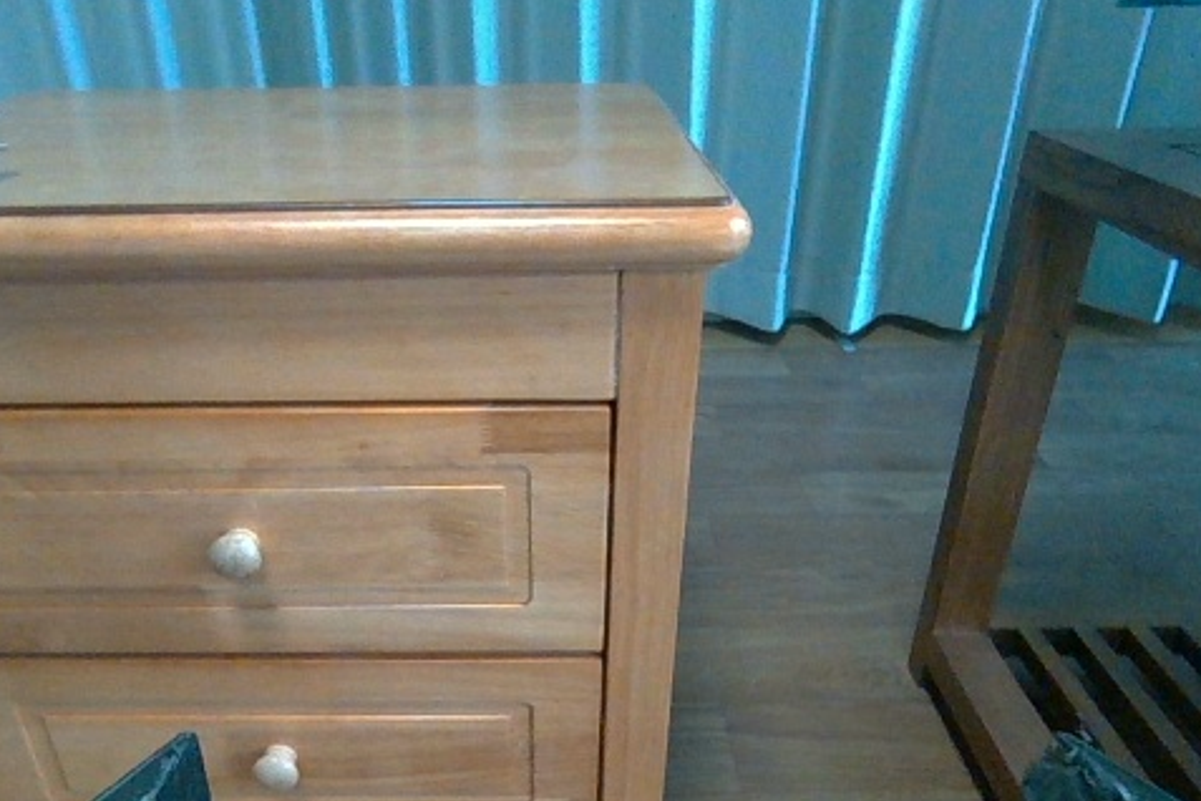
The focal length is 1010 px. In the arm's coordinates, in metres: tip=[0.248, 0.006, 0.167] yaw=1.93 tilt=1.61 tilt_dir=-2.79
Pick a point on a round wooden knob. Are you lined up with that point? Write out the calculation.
Round wooden knob: at (235, 552)
Going straight down, the gripper lands: below the picture
Offset right in the picture ~ -0.152 m
Offset up in the picture ~ 0.348 m
Picture right, in the arm's axes = (cos(yaw), sin(yaw)) = (cos(1.93), sin(1.93)) = (-0.352, 0.936)
Picture up, in the arm's axes = (-sin(yaw), cos(yaw)) = (-0.936, -0.352)
Move = offset right * picture right + offset up * picture up = -0.152 * (-0.352, 0.936) + 0.348 * (-0.936, -0.352) = (-0.272, -0.265) m
Goal = tip + move = (0.248, 0.006) + (-0.272, -0.265) = (-0.024, -0.259) m
Distance to move = sqrt((-0.272)**2 + (-0.265)**2) = 0.380 m
Lined up (within 0.02 m)? 0.380 >= 0.02, so no
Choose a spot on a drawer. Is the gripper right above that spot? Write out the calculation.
Drawer: at (414, 527)
Going straight down, the gripper lands: below the picture
Offset right in the picture ~ -0.067 m
Offset up in the picture ~ 0.365 m
Picture right, in the arm's axes = (cos(yaw), sin(yaw)) = (cos(1.93), sin(1.93)) = (-0.352, 0.936)
Picture up, in the arm's axes = (-sin(yaw), cos(yaw)) = (-0.936, -0.352)
Move = offset right * picture right + offset up * picture up = -0.067 * (-0.352, 0.936) + 0.365 * (-0.936, -0.352) = (-0.318, -0.191) m
Goal = tip + move = (0.248, 0.006) + (-0.318, -0.191) = (-0.070, -0.185) m
Distance to move = sqrt((-0.318)**2 + (-0.191)**2) = 0.371 m
Lined up (within 0.02 m)? 0.371 >= 0.02, so no
